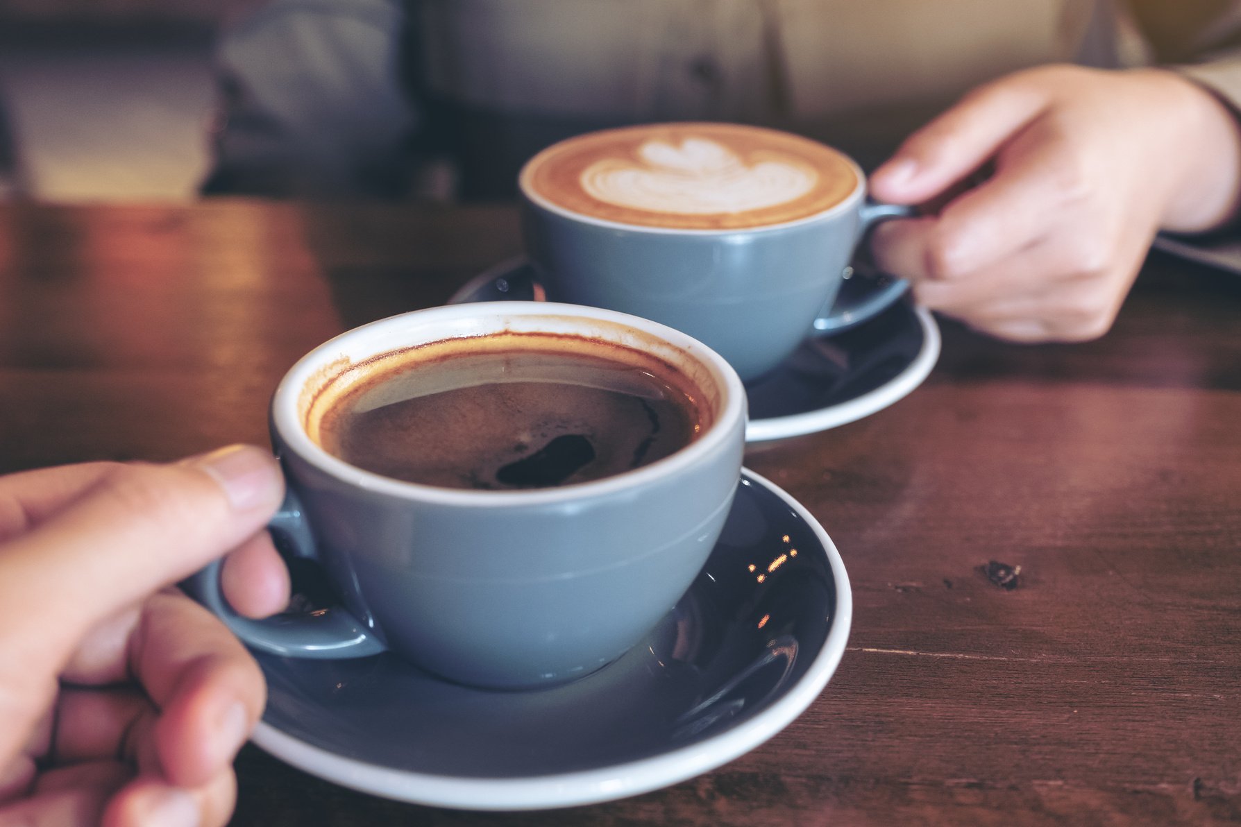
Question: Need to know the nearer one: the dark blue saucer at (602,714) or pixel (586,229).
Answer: The dark blue saucer at (602,714)

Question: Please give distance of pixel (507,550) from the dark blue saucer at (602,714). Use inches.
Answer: About 1.9 in

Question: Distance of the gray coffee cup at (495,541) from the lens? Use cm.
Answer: About 26.7 cm

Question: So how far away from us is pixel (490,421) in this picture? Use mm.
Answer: About 315 mm

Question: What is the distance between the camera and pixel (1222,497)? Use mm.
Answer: About 387 mm

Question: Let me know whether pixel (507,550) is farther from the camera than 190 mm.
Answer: Yes

